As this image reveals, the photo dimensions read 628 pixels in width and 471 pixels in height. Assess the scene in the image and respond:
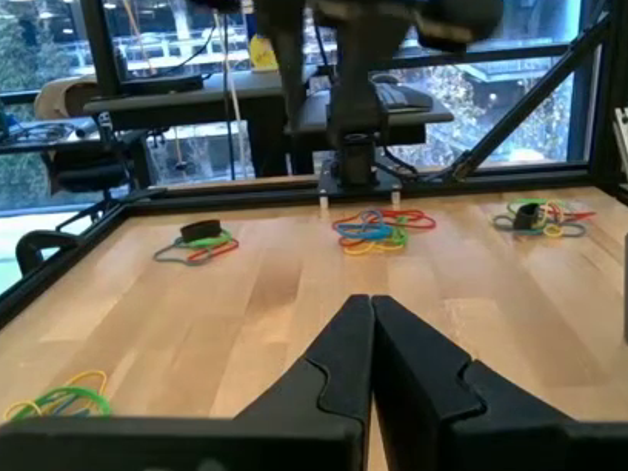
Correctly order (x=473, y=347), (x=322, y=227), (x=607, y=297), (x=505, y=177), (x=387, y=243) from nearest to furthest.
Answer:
(x=473, y=347), (x=607, y=297), (x=387, y=243), (x=322, y=227), (x=505, y=177)

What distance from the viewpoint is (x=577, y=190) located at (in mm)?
720

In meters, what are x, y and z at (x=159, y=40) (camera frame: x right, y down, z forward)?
(-0.910, -1.147, 2.941)

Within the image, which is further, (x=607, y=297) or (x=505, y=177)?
(x=505, y=177)

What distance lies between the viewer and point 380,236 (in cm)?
62.0

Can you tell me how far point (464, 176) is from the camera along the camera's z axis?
756mm

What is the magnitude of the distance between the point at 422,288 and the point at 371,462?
22.4cm

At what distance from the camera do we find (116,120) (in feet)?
3.25

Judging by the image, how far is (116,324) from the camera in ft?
1.58

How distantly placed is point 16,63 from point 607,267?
356.2 cm

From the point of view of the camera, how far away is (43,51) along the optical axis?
3.09 metres

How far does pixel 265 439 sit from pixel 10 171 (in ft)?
13.21

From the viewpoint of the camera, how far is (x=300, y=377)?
0.07 metres

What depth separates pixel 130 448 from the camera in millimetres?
36

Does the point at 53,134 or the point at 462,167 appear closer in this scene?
the point at 462,167

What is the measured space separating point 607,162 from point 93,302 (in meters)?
0.70

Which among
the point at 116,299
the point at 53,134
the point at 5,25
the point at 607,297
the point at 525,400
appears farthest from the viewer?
the point at 5,25

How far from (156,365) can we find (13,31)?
342.6 cm

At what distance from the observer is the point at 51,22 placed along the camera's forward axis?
119.49 inches

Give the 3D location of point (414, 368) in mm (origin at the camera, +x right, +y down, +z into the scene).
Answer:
(15, 20, 75)

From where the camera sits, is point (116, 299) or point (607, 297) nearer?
point (607, 297)

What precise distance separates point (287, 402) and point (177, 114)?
983mm

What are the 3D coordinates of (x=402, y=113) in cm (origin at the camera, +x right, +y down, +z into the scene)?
(13.7, -18.8, 76.5)
